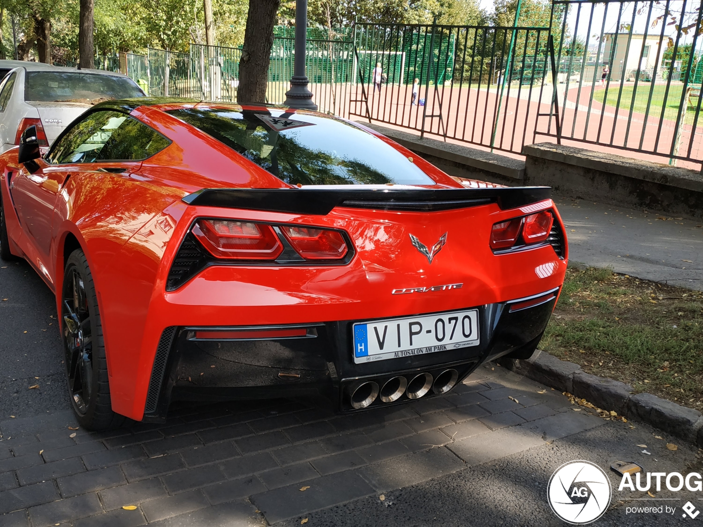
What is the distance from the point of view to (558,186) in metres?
8.59

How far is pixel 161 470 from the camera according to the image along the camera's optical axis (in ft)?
8.93

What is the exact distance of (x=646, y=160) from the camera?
8.16m

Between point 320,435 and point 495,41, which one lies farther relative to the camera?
point 495,41

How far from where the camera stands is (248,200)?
240 centimetres

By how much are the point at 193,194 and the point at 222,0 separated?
3911 centimetres

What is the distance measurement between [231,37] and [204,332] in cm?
4425

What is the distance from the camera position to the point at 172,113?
11.4ft

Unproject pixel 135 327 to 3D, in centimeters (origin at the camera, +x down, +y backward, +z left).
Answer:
(24, -249, 82)

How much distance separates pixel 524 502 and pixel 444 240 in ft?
3.54

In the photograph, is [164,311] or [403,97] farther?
[403,97]

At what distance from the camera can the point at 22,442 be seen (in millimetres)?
2872

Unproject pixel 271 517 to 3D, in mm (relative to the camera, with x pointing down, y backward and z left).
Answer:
(940, -2470, 296)

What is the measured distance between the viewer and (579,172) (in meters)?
8.38

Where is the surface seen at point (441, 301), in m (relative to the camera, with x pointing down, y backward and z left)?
(0.15, -2.68, -0.36)

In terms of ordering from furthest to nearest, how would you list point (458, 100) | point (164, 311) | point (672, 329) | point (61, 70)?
1. point (458, 100)
2. point (61, 70)
3. point (672, 329)
4. point (164, 311)

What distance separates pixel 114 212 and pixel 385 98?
30.9 feet

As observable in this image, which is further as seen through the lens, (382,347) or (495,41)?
(495,41)

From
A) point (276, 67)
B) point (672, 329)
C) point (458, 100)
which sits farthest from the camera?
point (276, 67)

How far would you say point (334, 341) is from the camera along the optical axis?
2.51 metres

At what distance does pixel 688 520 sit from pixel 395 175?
188 centimetres

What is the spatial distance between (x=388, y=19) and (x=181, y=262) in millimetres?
55038

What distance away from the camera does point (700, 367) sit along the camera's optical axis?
374 cm
